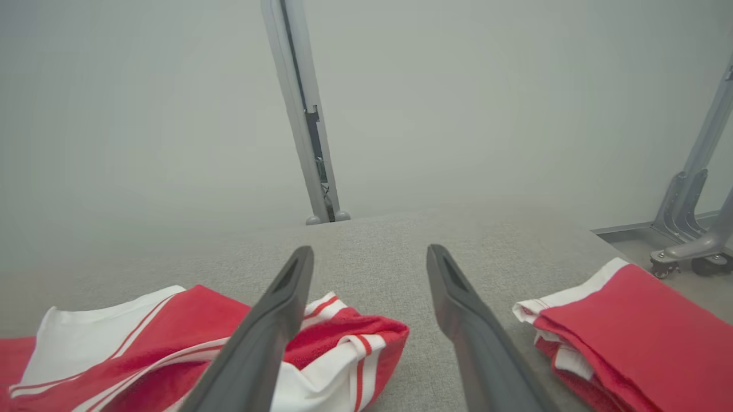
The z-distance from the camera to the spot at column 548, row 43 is 0.566 m.
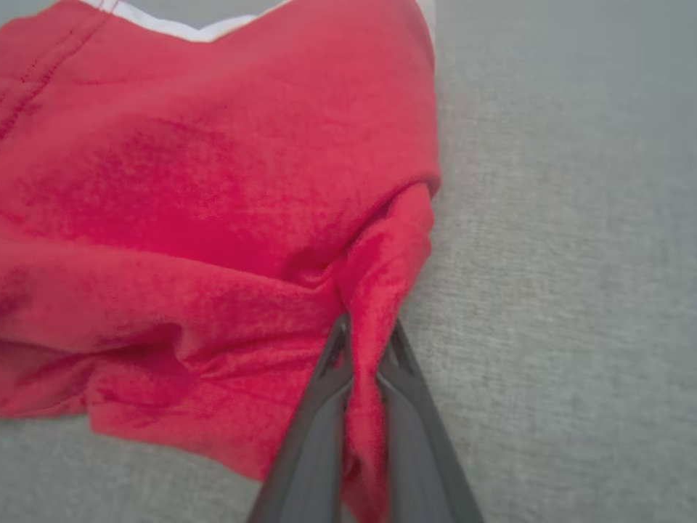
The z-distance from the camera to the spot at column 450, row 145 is 0.147 m.
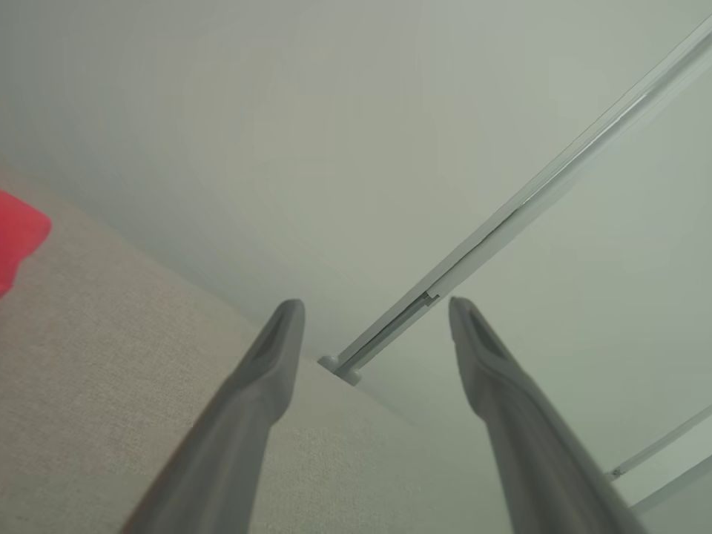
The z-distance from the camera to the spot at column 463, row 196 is 0.691 m.
